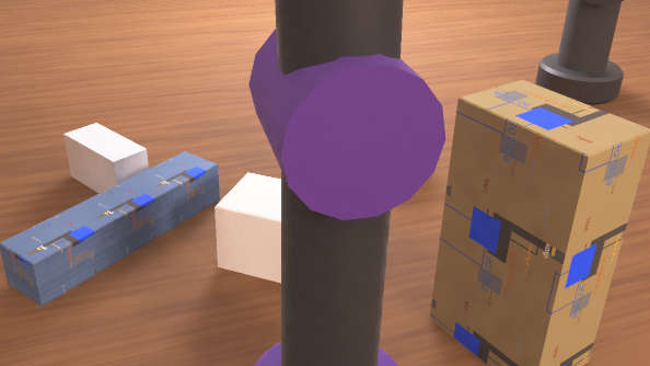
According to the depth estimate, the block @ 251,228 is 487 millimeters from the camera.
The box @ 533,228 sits 373 millimeters from the camera.
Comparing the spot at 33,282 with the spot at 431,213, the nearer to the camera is the spot at 33,282.
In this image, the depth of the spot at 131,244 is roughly 527 millimeters.
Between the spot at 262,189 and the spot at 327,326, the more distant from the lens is the spot at 262,189.
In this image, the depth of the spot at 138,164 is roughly 590 millimeters.
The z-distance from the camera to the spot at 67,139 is 611 millimeters.
